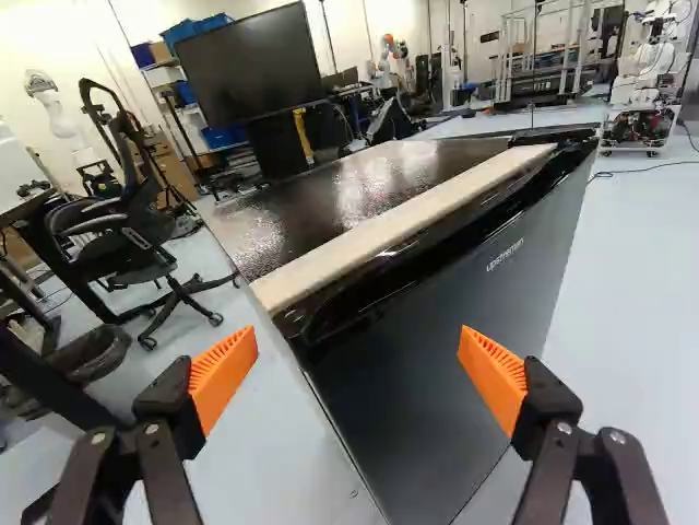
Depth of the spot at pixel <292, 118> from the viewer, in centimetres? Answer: Approximately 340.9 centimetres.
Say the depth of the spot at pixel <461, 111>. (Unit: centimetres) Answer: Approximately 656.1 centimetres.
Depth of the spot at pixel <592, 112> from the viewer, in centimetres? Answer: Approximately 383.5 centimetres.
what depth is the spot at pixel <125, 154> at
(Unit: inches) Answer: Approximately 46.8 inches.
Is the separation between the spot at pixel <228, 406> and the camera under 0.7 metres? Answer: No.
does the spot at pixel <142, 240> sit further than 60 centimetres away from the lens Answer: Yes.
